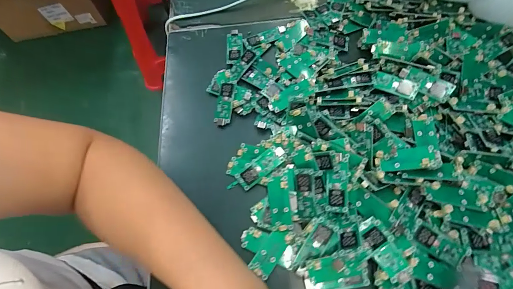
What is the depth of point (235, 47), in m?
0.35
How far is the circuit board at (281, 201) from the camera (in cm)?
26.8
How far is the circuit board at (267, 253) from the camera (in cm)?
25.8
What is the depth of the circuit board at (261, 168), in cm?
28.6
